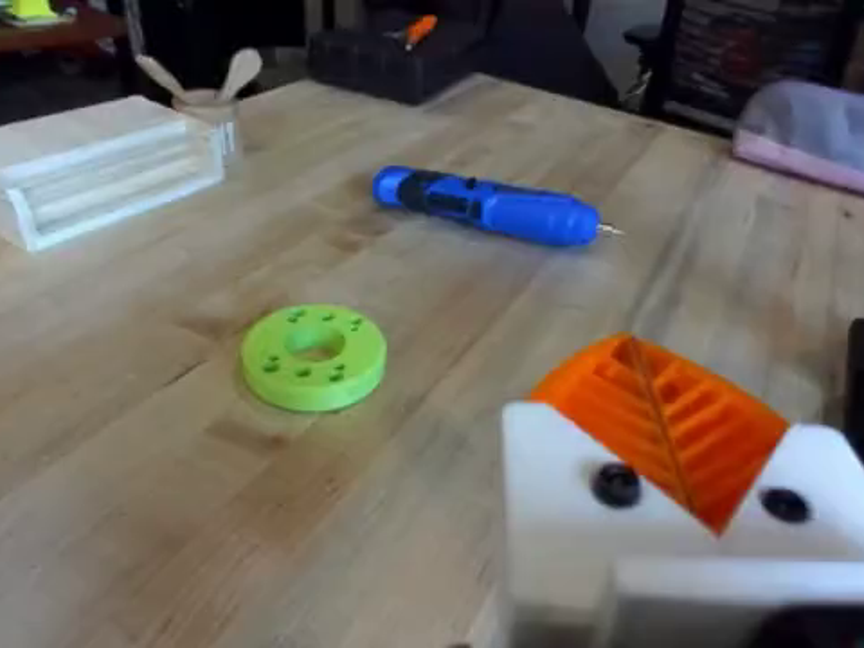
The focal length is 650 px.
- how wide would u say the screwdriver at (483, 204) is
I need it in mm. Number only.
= 43
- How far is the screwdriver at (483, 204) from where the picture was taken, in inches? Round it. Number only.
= 22
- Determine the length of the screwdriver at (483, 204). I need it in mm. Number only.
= 206
